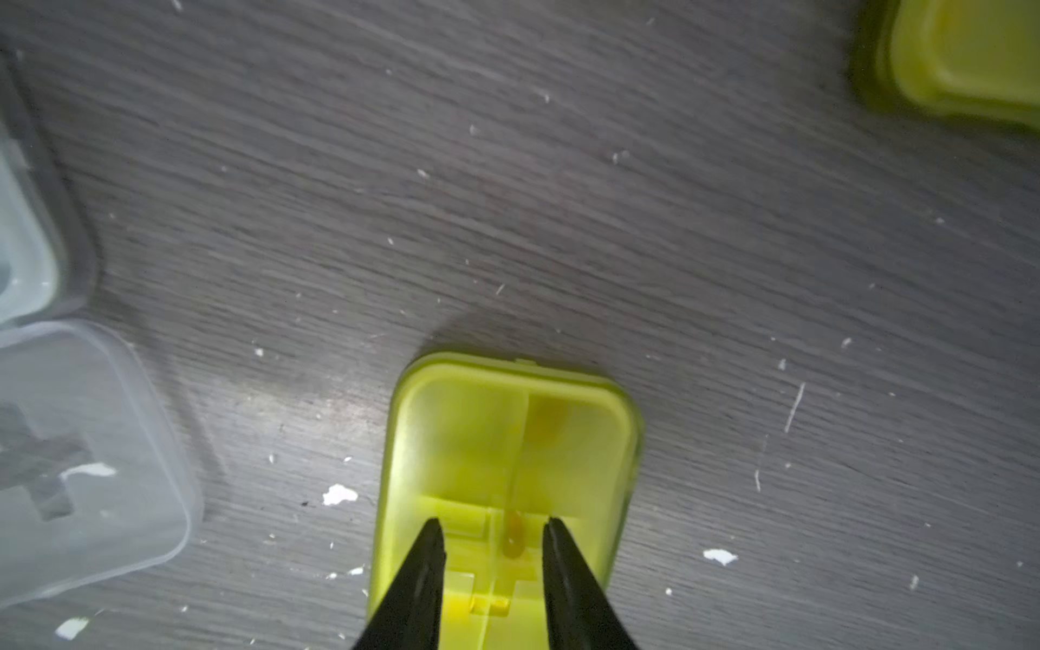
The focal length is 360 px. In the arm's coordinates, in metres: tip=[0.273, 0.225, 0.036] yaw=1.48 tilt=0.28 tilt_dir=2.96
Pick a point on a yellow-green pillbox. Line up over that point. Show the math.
Yellow-green pillbox: at (506, 449)
Going straight down, the gripper lands at: (506, 509)
Gap right in the image: about 0.000 m
Gap up in the image: about 0.016 m
Image right, in the arm's axes = (cos(yaw), sin(yaw)) = (cos(1.48), sin(1.48)) = (0.091, 0.996)
Image up, in the arm's axes = (-sin(yaw), cos(yaw)) = (-0.996, 0.091)
Move = gap right * image right + gap up * image up = 0.000 * (0.091, 0.996) + 0.016 * (-0.996, 0.091) = (-0.016, 0.001) m
New position = tip + move = (0.273, 0.225) + (-0.016, 0.001) = (0.257, 0.226) m
Length of the move = sqrt((-0.016)^2 + 0.001^2) = 0.016 m
Lined up already (within 0.02 m)? 0.016 < 0.02, so yes
